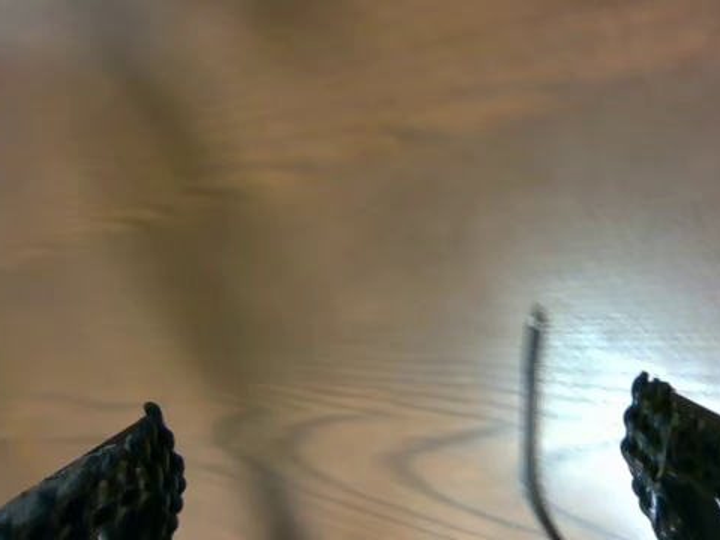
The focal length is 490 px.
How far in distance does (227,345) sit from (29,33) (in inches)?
14.70

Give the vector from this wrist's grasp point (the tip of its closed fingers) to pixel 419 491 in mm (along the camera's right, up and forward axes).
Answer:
(38, -123, 249)

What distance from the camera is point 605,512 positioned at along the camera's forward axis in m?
0.267

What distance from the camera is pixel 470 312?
28.9 centimetres

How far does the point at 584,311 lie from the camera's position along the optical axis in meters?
0.250

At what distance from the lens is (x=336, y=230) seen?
332 mm

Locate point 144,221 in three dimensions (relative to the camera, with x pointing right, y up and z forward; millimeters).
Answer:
(-197, 45, 457)

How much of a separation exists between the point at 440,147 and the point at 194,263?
0.826 ft

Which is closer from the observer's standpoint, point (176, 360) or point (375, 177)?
point (375, 177)

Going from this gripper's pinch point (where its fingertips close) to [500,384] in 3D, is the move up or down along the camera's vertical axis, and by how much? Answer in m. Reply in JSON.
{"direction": "down", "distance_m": 0.034}

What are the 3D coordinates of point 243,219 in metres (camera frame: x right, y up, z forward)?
(-0.089, 0.039, 0.382)

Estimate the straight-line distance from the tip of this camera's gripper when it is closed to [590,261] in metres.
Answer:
0.190

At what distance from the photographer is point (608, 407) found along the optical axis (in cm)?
25.4

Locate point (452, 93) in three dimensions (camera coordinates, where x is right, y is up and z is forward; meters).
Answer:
(0.051, 0.097, 0.264)

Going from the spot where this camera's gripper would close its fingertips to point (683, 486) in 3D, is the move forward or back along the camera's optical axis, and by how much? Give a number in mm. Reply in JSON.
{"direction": "back", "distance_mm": 25}

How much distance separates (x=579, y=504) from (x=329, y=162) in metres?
0.259

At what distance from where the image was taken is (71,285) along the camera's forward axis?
1.865ft

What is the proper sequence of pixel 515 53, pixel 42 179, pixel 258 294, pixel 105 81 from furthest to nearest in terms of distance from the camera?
1. pixel 42 179
2. pixel 105 81
3. pixel 258 294
4. pixel 515 53

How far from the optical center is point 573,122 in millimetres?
232

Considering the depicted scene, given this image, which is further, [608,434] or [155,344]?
[155,344]

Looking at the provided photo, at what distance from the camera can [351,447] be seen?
1.224 ft

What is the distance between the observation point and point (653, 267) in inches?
8.92

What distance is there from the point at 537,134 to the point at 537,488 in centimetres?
20.8

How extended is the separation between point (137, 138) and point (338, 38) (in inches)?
9.05

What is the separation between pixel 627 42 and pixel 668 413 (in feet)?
0.645

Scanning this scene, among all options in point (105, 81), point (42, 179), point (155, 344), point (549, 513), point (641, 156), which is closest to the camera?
point (641, 156)
